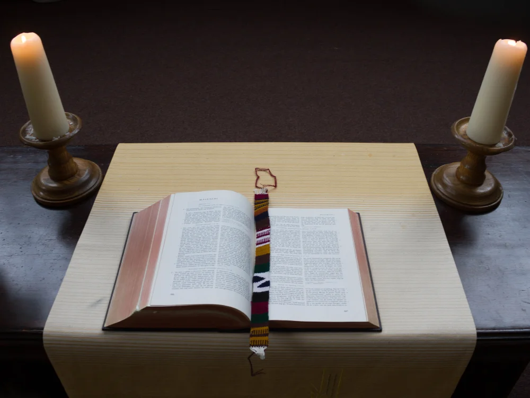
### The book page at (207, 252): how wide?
17.2 cm

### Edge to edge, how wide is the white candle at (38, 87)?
5.3 cm

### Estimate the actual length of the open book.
36.4 cm

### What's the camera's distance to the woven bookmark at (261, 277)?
118.3 cm

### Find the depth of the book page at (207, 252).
117.8 cm

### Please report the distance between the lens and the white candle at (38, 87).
126.7 cm

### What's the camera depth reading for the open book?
115.6 cm

